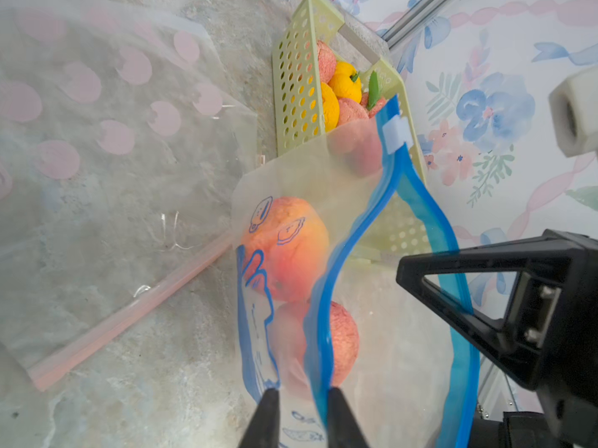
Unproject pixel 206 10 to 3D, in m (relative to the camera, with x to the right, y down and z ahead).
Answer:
(-0.100, -0.217, 0.321)

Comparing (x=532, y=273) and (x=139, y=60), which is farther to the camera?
(x=139, y=60)

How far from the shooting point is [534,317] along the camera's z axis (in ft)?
0.426

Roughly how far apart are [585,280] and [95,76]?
1.017ft

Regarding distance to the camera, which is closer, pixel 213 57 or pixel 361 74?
pixel 213 57

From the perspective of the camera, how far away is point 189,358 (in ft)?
0.683

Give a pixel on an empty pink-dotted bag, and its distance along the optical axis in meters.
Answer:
(80, 133), 0.202 meters

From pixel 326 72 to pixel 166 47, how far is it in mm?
182

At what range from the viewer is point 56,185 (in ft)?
0.612

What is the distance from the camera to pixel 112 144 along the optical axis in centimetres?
21.3

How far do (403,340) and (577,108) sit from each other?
34.5 cm

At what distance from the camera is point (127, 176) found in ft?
0.710

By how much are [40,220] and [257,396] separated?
0.539 ft

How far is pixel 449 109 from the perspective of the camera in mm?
670

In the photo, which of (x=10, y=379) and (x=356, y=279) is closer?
(x=10, y=379)

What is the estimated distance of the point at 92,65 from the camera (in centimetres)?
21.7

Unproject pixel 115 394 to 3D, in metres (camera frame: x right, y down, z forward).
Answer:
(-0.114, 0.099, 0.175)

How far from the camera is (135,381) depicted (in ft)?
0.601
